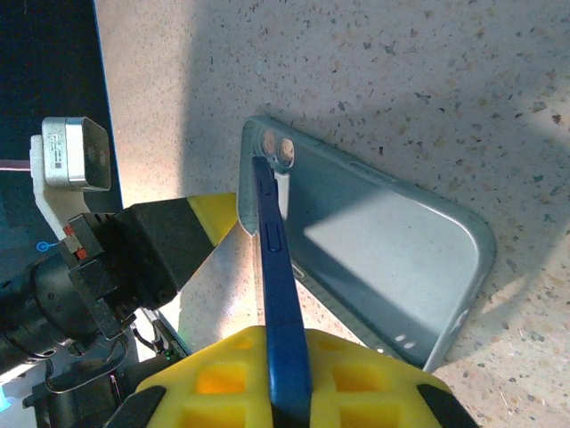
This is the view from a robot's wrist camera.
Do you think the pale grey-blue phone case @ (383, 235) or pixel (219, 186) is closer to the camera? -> The pale grey-blue phone case @ (383, 235).
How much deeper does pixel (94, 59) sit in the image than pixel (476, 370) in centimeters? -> My estimate is 47.3 cm.
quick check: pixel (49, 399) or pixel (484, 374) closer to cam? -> The closer one is pixel (484, 374).
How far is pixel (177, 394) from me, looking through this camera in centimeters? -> That's 6.1 cm.
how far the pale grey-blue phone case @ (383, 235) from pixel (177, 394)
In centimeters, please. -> 10.9 cm
